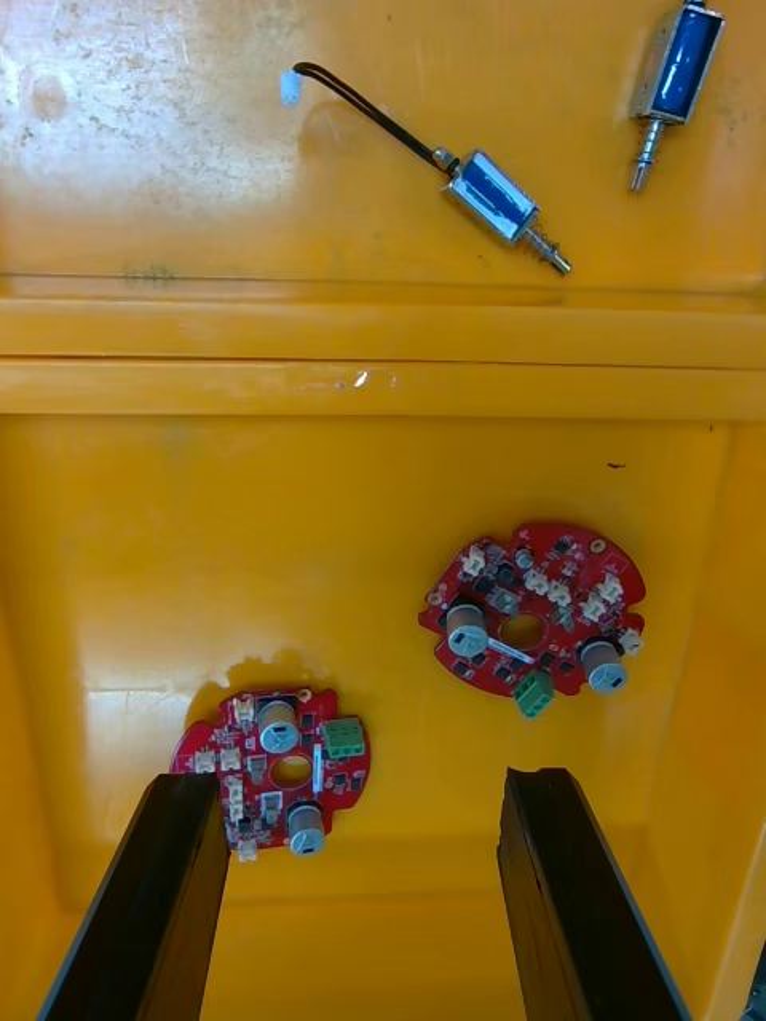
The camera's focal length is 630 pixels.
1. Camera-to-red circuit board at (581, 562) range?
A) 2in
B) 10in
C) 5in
B
